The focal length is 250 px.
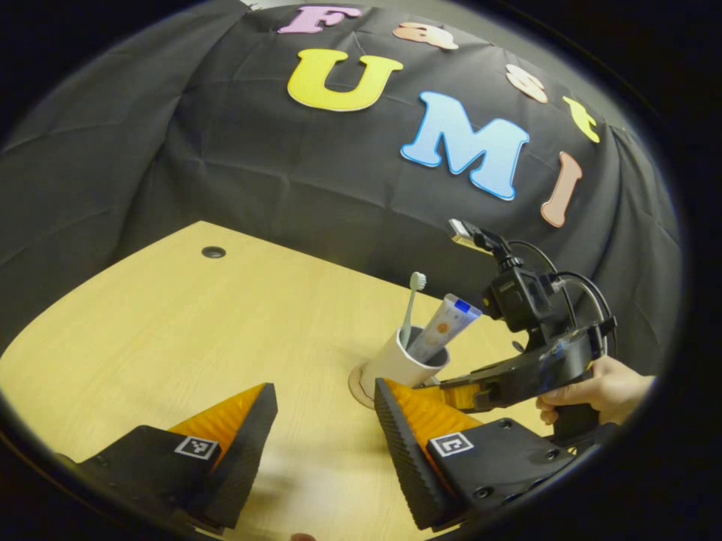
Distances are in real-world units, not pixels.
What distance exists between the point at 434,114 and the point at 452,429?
2.898 feet

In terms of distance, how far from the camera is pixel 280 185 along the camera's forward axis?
0.744 meters

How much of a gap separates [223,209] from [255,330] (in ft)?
2.184

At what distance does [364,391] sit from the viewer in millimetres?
316

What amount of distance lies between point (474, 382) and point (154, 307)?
1.587ft

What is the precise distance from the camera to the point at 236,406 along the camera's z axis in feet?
0.304

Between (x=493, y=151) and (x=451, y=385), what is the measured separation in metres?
0.827

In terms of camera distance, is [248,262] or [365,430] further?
[248,262]

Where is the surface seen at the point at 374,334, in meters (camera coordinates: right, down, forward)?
(0.030, 0.145, 0.465)

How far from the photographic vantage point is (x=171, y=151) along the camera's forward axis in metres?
0.666

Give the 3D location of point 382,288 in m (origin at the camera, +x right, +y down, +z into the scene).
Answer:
(0.060, 0.058, 0.666)

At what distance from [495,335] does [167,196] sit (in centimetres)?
141.0

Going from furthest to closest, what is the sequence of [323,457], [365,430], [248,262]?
[248,262], [365,430], [323,457]

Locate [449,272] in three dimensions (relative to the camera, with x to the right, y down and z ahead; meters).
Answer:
(0.321, 0.005, 0.832)

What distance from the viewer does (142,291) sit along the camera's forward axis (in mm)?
310

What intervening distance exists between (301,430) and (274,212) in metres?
0.757

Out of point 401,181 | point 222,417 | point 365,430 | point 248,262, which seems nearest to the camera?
point 222,417

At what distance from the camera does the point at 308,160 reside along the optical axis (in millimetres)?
706

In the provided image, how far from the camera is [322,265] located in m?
0.674

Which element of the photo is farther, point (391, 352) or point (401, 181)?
point (401, 181)

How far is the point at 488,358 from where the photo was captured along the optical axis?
530 mm

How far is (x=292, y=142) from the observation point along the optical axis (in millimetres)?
679

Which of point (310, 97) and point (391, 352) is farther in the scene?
point (310, 97)
